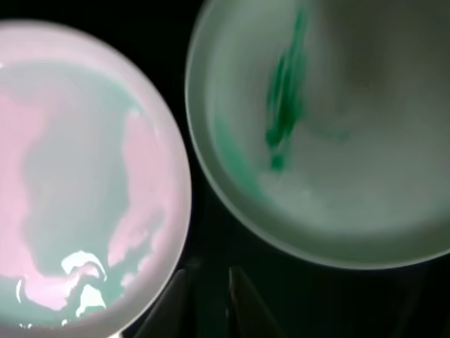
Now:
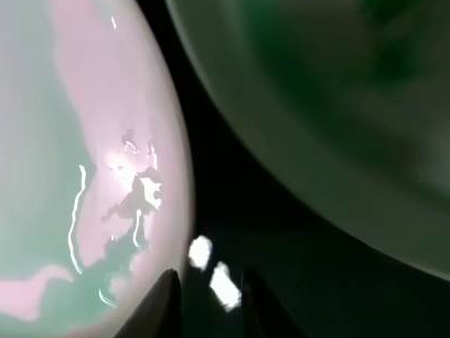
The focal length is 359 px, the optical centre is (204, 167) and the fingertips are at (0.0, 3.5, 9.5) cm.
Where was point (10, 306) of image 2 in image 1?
[46, 298]
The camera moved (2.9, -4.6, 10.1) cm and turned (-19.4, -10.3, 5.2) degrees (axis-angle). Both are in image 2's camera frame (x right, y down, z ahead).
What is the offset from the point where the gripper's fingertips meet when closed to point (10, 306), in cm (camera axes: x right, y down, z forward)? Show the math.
Match in image 1: (46, 298)
Lens distortion: small
Corrected for the turn = (46, 298) rotated by (19.4, 10.3, -5.2) degrees = (131, 177)
Disparity in y = 177 − 306 = -129 px
Pixels from centre = 177 − 167 = 10 px
Depth = (focal length × move down − pixels from centre × move ahead) / disparity = (359 × (-4.6) − 10 × 10.1) / (-129) = (-1651.4 − 101) / (-129) = -1752.4 / (-129) = 13.6 cm
Right of the camera = (x − centre x) × depth / focal length = (10 − 204) × 13.6 / 359 = -7.3 cm
Down from the camera = (y − centre y) × depth / focal length = (306 − 167) × 13.6 / 359 = 5.3 cm
Offset = (right, down, depth) − fingertips = (-7.3, 5.3, 13.6) − (0.0, 3.5, 9.5) = (-7.3, 1.8, 4.1) cm
Between the fingers? no
